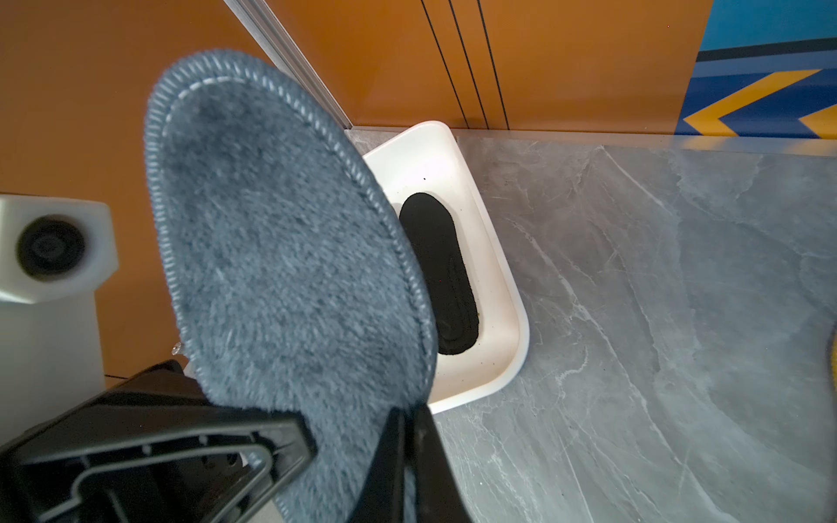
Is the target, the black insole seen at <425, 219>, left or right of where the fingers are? right
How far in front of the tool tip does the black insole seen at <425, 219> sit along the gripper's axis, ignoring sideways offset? 13.3 inches
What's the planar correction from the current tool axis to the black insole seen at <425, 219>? 0.8 inches to the right, then 2.2 inches down
